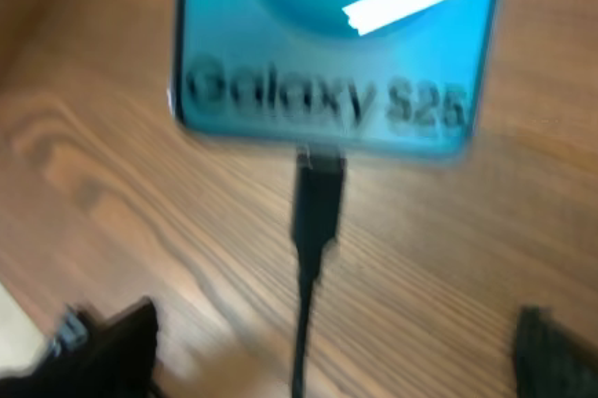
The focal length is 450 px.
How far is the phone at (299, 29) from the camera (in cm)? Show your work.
Real span ≈ 6.5 cm
Endpoints: (176, 25), (489, 37)
Span in the image = √((489 − 176)² + (37 − 25)²) = 313 px
Depth = focal length × real span / span in the image = 450 × 6.5 / 313 = 9.3 cm
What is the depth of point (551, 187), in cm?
33.3
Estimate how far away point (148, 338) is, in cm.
8.9
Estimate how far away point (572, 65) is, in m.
0.35
